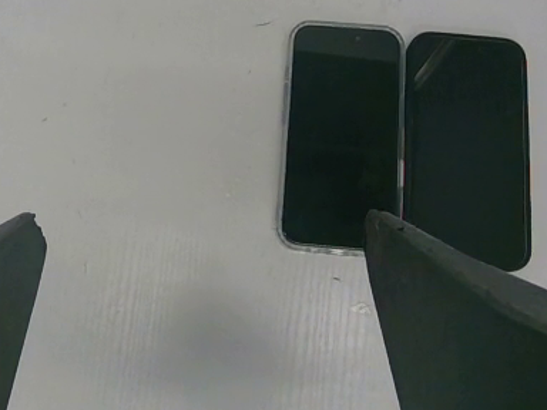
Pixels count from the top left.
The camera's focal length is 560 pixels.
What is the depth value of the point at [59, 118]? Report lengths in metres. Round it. 0.35
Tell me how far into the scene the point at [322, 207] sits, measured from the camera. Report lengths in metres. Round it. 0.35
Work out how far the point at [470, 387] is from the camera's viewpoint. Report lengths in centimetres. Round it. 10
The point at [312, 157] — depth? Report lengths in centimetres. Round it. 35
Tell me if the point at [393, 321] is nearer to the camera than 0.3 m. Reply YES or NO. YES
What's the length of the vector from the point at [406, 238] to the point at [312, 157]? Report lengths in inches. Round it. 9
